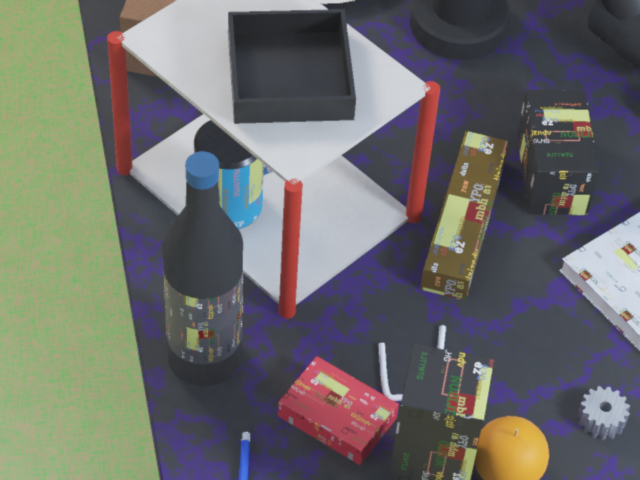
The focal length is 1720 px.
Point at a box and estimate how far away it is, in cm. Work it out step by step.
Position in the image: (464, 216)
Opposite edges: (442, 209), (487, 221)
Size in the image = √((487 - 442)² + (221 - 209)²) = 47 px
Physical size ≈ 5.0 cm
Distance from the camera = focal length · physical size / size in the image = 1720 · 5.0 / 47 = 183.0 cm
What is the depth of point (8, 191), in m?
2.848
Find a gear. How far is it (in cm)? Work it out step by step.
Position in the image: (603, 413)
Opposite edges: (581, 405), (626, 420)
Size in the image = √((626 - 581)² + (420 - 405)²) = 47 px
Physical size ≈ 4.7 cm
Distance from the camera = focal length · physical size / size in the image = 1720 · 4.7 / 47 = 172.0 cm
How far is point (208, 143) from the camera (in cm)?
179.2
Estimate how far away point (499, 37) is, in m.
2.040
